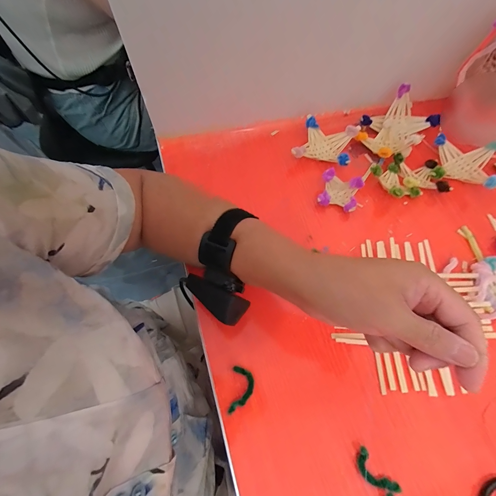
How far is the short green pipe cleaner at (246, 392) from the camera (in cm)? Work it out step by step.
Endpoints: (237, 365), (231, 414)
Real span ≈ 5.1 cm
Span in the image = √((237 − 231)² + (414 − 365)²) = 49 px
Focal length ≈ 270 px
Distance = focal length × real span ÷ span in the image = 270 × 5.1 ÷ 49 = 28.1 cm
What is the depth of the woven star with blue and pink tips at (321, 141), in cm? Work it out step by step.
Endpoints: (291, 149), (349, 161)
Real span ≈ 9.2 cm
Span in the image = √((349 − 291)² + (161 − 149)²) = 59 px
Distance = focal length × real span ÷ span in the image = 270 × 9.2 ÷ 59 = 42.1 cm
